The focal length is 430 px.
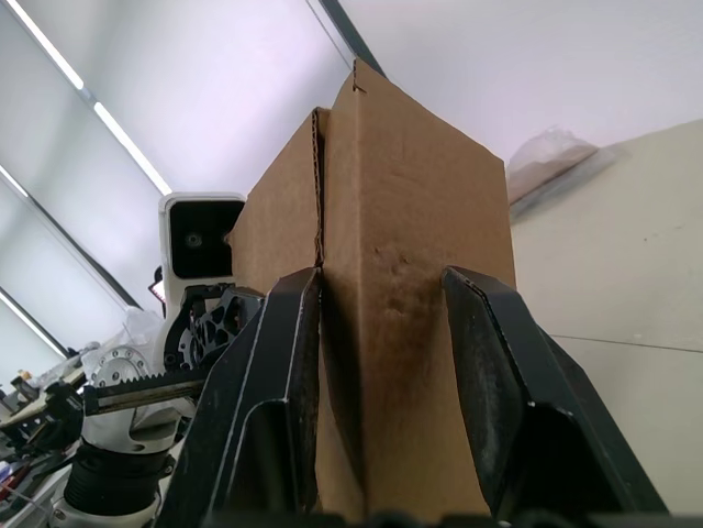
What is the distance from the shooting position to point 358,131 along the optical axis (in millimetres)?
93

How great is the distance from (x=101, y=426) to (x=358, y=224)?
0.274 metres

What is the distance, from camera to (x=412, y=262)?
0.325ft

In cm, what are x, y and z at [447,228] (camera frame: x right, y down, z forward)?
(2.5, -0.9, 11.3)

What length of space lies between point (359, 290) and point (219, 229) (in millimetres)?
159

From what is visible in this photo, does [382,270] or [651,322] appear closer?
[382,270]

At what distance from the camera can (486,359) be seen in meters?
0.071

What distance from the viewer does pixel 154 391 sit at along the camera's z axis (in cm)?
14.1

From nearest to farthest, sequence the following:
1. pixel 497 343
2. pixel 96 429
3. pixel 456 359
pixel 497 343, pixel 456 359, pixel 96 429

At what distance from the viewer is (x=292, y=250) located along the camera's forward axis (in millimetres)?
115

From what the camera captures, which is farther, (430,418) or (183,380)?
(183,380)

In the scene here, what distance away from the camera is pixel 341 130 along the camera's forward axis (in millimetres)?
100

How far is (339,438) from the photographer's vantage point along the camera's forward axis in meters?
0.089

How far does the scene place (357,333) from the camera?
0.086 metres

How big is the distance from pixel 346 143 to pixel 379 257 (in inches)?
1.06

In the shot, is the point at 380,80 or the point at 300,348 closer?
the point at 300,348

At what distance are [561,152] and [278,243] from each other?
24.36 inches

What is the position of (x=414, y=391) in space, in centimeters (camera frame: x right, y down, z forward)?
(1.4, 2.7, 9.2)

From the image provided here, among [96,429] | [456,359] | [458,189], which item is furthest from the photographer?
[96,429]

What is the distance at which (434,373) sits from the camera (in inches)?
3.81

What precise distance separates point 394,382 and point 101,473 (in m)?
0.283

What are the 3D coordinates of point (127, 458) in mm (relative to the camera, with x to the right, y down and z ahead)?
(-148, 130, 286)
